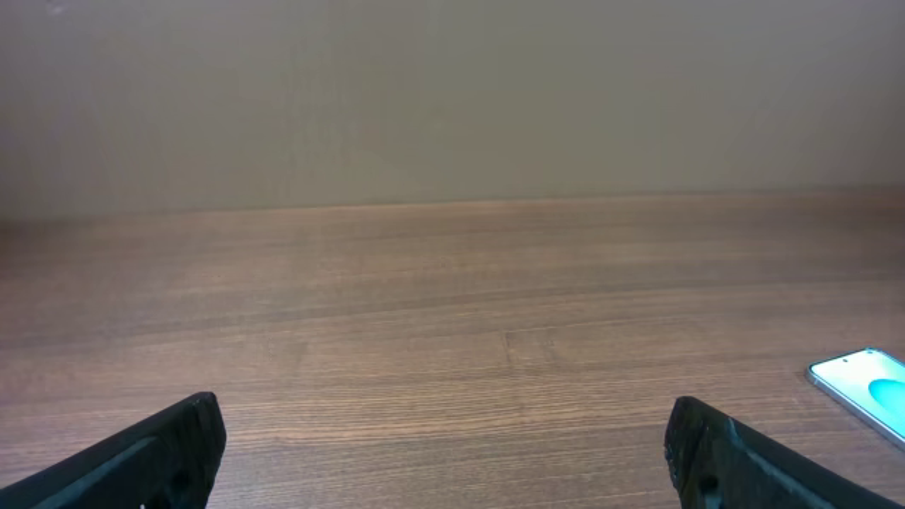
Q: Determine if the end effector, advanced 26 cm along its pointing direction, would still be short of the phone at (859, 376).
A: No
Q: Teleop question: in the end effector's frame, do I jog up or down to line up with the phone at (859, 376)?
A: Down
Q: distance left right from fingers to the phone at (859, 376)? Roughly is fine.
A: Right 0.29 m
